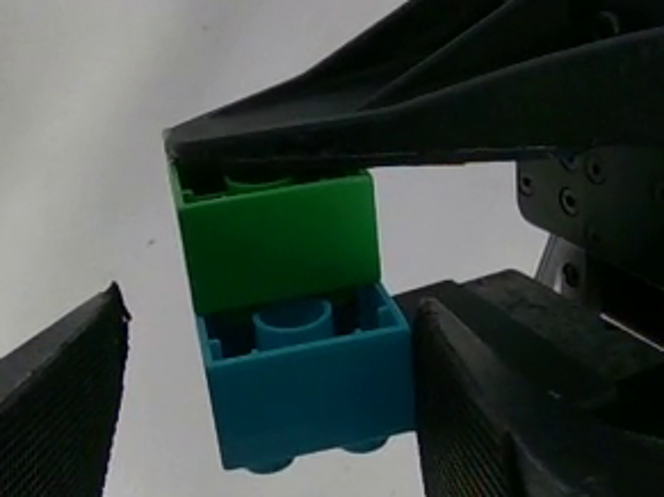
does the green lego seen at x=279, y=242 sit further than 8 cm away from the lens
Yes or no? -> yes
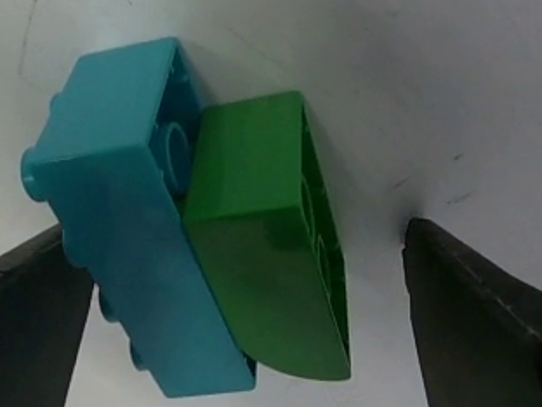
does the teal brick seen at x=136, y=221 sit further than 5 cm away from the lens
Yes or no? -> yes
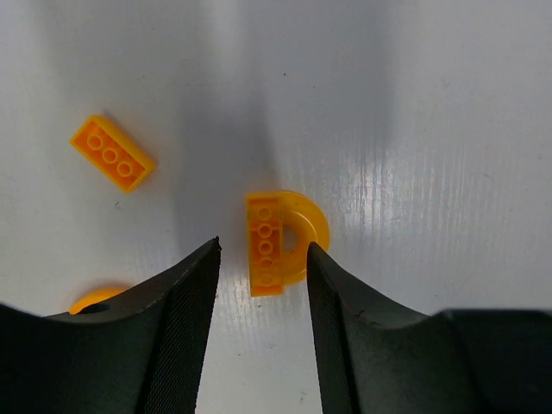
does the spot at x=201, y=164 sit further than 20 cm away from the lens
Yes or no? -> no
